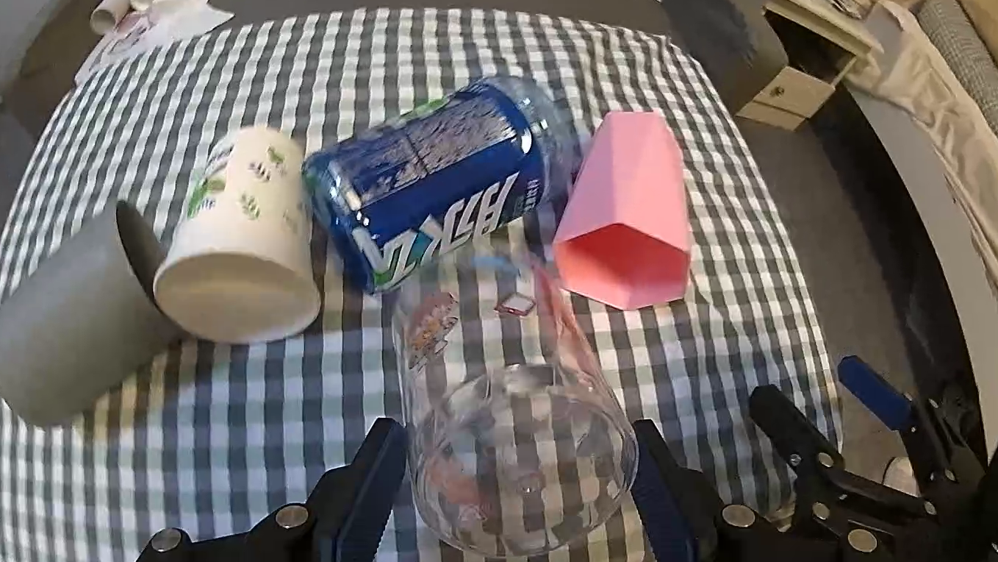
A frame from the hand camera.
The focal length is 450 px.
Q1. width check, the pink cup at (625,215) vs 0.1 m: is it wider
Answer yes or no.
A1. No.

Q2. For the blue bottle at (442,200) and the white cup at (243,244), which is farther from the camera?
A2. The blue bottle, it's more distant.

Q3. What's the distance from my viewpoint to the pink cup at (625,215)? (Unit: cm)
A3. That's 17.8 cm.

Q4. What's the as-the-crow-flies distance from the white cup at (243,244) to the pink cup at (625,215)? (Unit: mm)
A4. They're about 146 mm apart.

